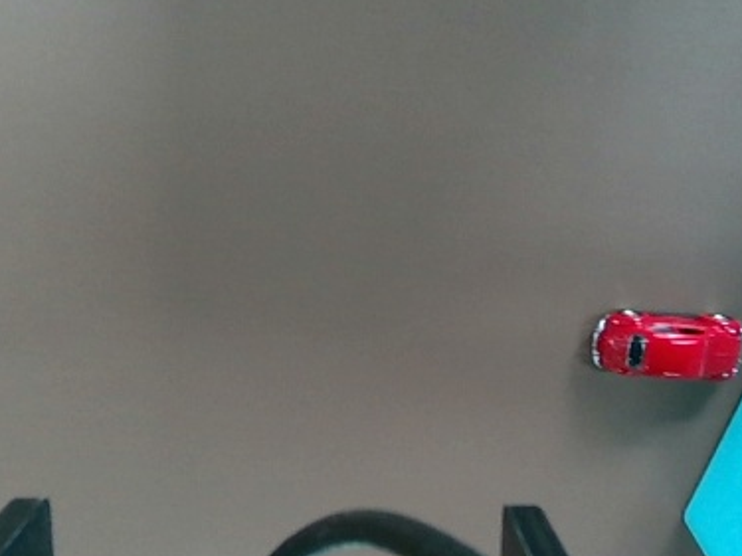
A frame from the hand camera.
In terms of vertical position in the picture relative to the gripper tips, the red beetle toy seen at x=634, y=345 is further up.
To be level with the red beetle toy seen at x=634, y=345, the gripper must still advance 35.3 cm.
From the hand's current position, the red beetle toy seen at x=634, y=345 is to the right.
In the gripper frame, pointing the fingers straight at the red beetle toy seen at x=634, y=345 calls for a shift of 22.0 cm to the right and 5.3 cm down.
